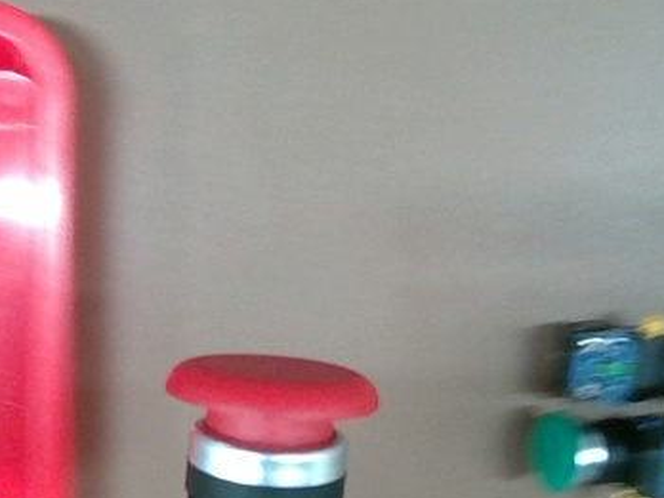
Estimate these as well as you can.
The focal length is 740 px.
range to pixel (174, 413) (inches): 14.0
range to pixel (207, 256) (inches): 13.9
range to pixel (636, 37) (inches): 13.9
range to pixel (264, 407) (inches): 4.7
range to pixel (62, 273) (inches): 12.7
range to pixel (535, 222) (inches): 14.0
